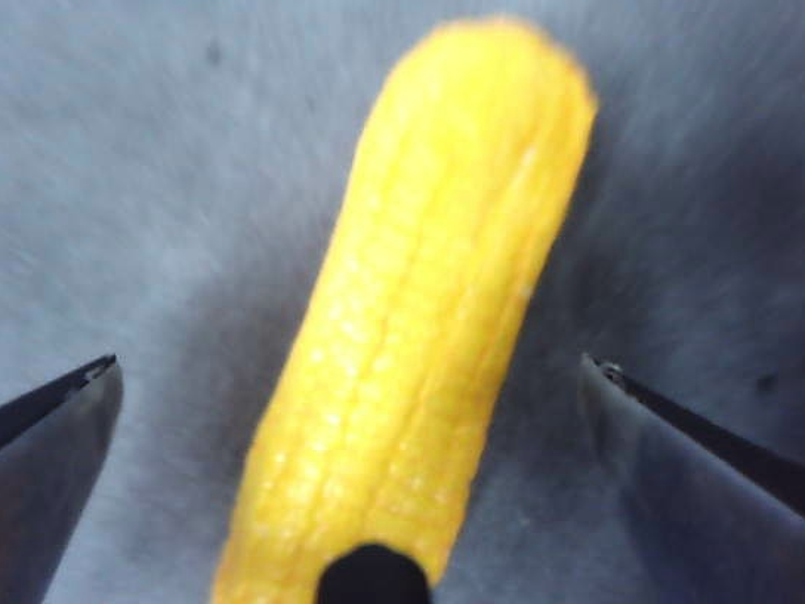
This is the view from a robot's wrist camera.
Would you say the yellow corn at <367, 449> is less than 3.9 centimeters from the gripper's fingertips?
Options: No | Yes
Yes
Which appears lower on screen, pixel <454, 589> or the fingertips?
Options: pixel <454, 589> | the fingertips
pixel <454, 589>
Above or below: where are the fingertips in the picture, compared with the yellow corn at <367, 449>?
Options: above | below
above
